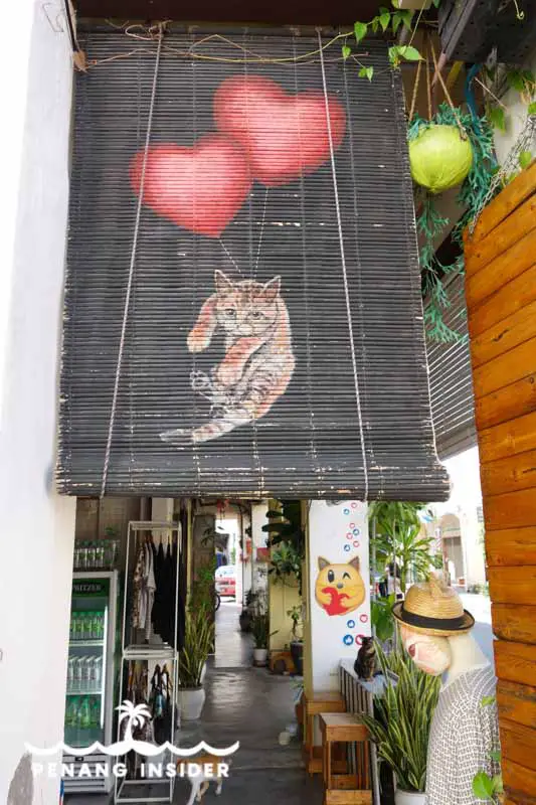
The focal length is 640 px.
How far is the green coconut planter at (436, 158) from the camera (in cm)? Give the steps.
Endpoints: (439, 124), (439, 193)
Real size: about 23.9 cm
Size in pixels = 193 - 124 = 69 px
Distance = focal length * real size / size in pixels = 640 * 23.9 / 69 = 221.7 cm
